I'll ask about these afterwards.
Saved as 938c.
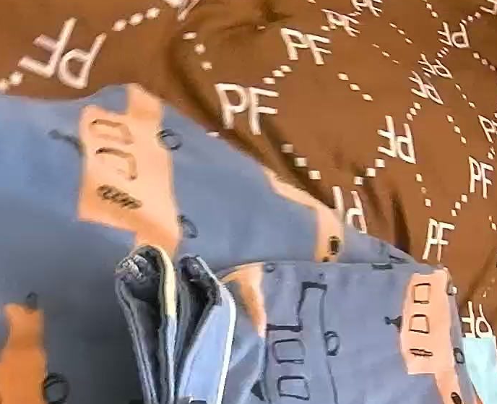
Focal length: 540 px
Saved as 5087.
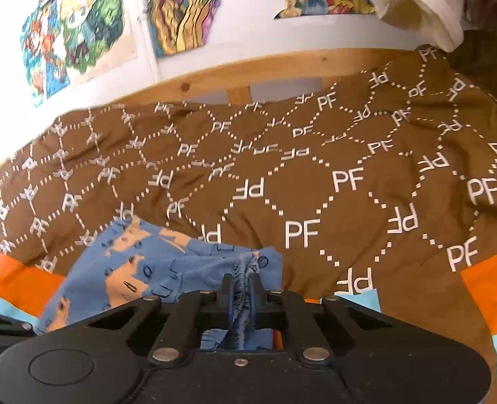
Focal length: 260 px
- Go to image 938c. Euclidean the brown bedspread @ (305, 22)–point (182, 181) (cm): 17
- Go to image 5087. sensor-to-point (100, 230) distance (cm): 33
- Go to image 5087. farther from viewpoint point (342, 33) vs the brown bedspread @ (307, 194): point (342, 33)
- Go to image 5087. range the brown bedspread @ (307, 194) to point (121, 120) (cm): 39
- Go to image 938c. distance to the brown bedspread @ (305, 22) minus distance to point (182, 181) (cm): 12
